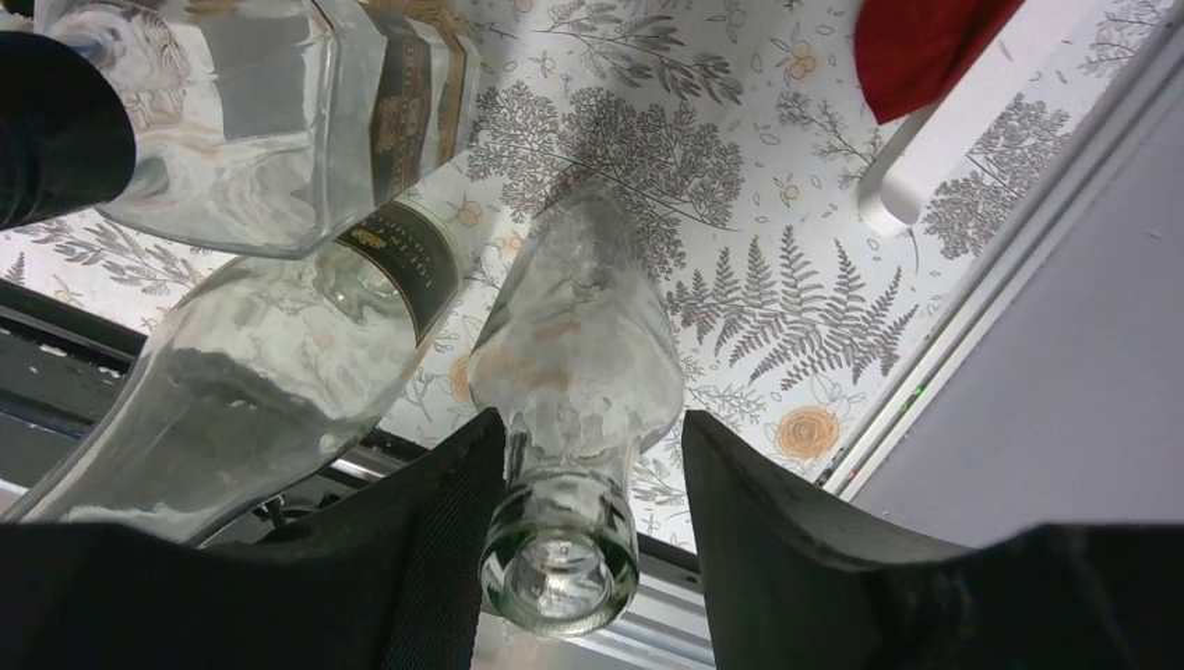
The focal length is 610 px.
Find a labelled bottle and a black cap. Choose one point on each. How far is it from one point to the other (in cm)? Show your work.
Labelled bottle: pixel (281, 355), depth ≈ 18.9 cm
Black cap: pixel (67, 140), depth ≈ 9.2 cm
Difference across the image ≈ 4.0 cm
Depth difference = 18.9 - 9.2 = 9.7 cm
Distance = sqrt(difference across the image^2 + depth difference^2) = sqrt(4.0^2 + 9.7^2) = 10.5 cm
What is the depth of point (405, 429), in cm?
40.3
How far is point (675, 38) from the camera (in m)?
0.306
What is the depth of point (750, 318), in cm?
36.9
